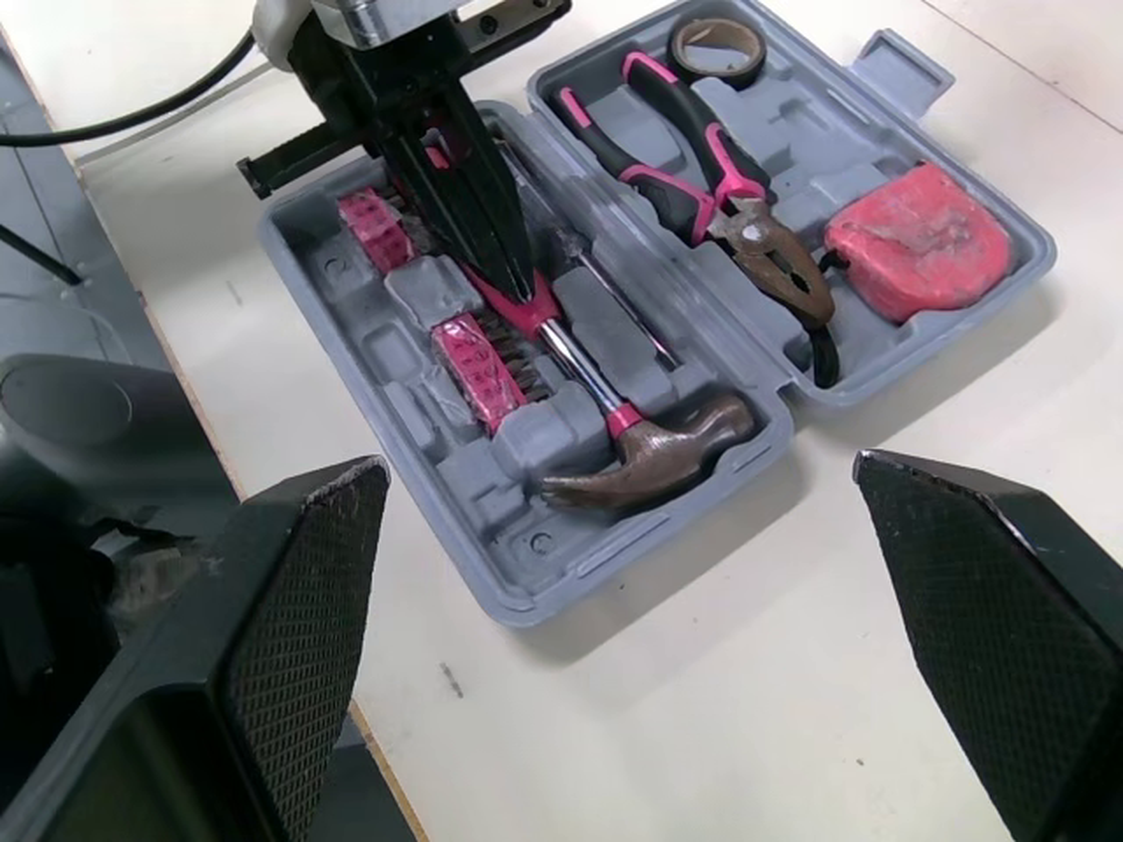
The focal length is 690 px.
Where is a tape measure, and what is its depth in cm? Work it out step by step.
Position in the image: (913, 237)
Edge pixels: (859, 293), (978, 203)
Apparent span = √((978 - 859)² + (293 - 203)²) = 149 px
True span ≈ 5.7 cm
Distance = focal length × true span / apparent span = 690 × 5.7 / 149 = 26.4 cm
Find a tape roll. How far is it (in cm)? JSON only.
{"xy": [711, 44], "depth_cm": 30.7}
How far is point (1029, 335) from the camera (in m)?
0.249
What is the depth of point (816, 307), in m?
0.240
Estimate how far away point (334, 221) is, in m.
0.277
